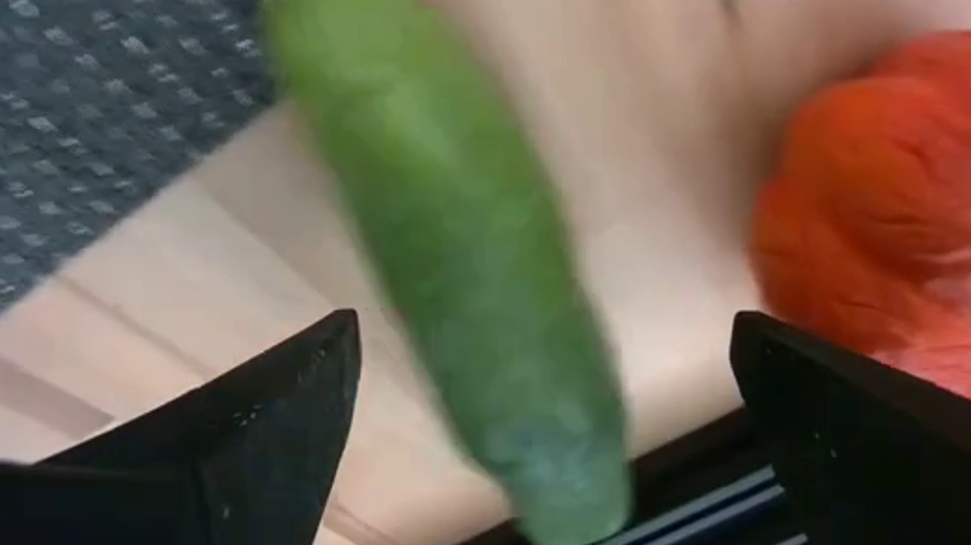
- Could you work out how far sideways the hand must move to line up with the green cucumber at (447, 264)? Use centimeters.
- 1.8 centimeters left.
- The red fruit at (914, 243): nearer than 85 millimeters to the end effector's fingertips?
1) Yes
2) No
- 1)
